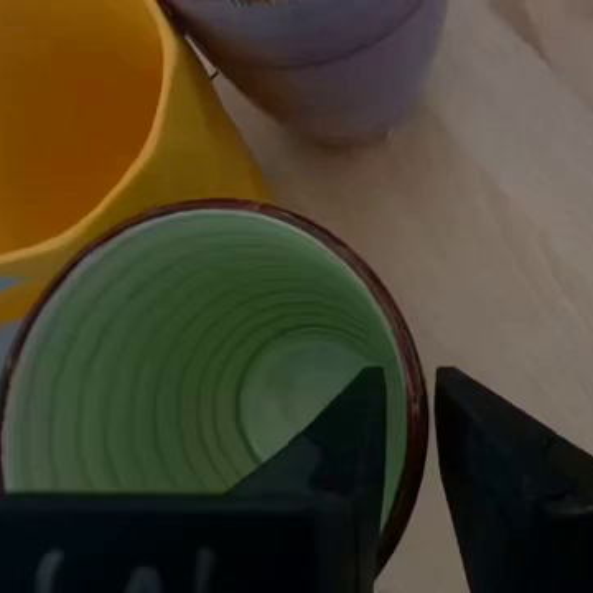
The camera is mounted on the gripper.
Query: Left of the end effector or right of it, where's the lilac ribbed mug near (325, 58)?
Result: left
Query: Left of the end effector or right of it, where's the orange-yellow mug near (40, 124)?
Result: left
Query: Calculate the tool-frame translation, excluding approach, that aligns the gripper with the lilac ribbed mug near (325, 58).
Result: left: 2.2 centimeters, up: 6.8 centimeters
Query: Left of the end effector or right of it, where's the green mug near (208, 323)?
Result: left
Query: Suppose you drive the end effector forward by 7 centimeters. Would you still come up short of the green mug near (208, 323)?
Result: no
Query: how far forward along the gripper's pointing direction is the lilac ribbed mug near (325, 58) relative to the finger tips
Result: ~5.9 centimeters
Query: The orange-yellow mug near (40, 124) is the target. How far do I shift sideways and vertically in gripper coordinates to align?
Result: left: 10.8 centimeters, up: 5.1 centimeters
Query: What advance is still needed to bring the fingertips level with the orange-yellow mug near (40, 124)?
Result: ~6.8 centimeters
